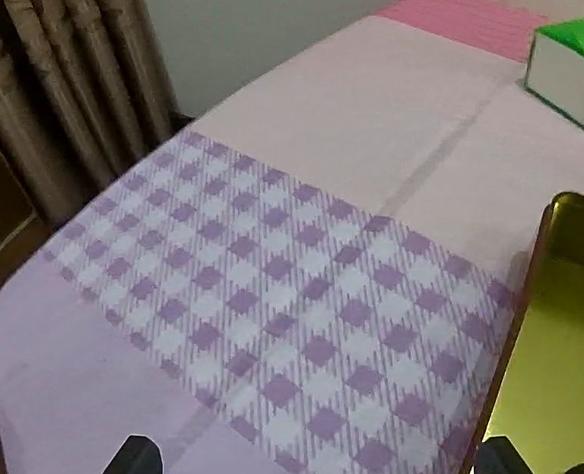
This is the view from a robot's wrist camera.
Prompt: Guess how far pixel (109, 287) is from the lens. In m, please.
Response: 0.253m

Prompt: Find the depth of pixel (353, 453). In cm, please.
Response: 17.7cm

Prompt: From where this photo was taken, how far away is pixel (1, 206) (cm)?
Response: 104.4cm

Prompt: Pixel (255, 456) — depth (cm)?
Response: 18.1cm

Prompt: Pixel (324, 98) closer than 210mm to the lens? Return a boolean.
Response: False

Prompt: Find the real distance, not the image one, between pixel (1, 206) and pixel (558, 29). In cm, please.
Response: 120.5cm

